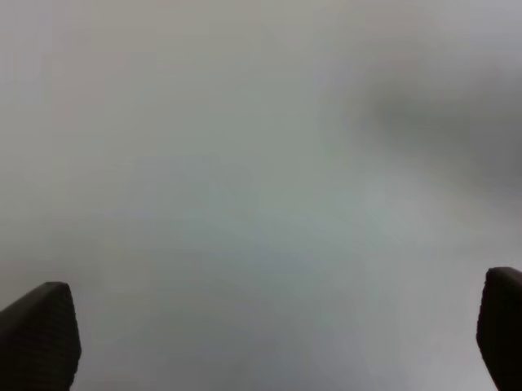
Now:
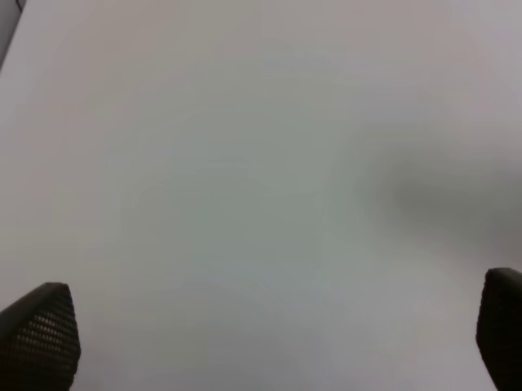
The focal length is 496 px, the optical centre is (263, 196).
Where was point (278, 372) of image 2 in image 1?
[246, 294]
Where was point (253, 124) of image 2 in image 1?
[220, 20]
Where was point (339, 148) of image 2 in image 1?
[316, 53]
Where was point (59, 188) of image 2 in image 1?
[2, 94]
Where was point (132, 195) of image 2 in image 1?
[86, 104]
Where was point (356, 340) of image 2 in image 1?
[324, 262]
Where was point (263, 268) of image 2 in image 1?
[232, 189]
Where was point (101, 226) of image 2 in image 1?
[54, 140]
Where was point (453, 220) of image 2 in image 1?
[430, 137]
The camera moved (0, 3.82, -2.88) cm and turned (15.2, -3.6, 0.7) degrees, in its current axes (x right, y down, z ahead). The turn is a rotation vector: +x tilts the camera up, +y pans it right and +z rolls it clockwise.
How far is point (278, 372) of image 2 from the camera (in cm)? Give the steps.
Same point in image 1: (246, 294)
Lens distortion: small
Without the rotation = (246, 294) rotated by (-15.2, 3.6, -0.7) degrees = (279, 442)
Parallax in y = 442 - 372 = 70 px
Pixels from centre = 442 - 196 = 246 px
Depth = (focal length * move down - pixels from centre * move ahead) / parallax = (496 * 3.82 - 246 * (-2.88)) / 70 = (1894.72 - (-708.48)) / 70 = 2603.2 / 70 = 37.2 cm
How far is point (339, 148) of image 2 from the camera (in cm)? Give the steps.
Same point in image 1: (316, 53)
Lens distortion: small
Without the rotation = (316, 53) rotated by (-15.2, 3.6, -0.7) degrees = (344, 187)
Parallax in y = 187 - 148 = 39 px
Pixels from centre = 187 - 196 = -9 px
Depth = (focal length * move down - pixels from centre * move ahead) / parallax = (496 * 3.82 - (-9) * (-2.88)) / 39 = (1894.72 - 25.92) / 39 = 1868.8 / 39 = 47.9 cm
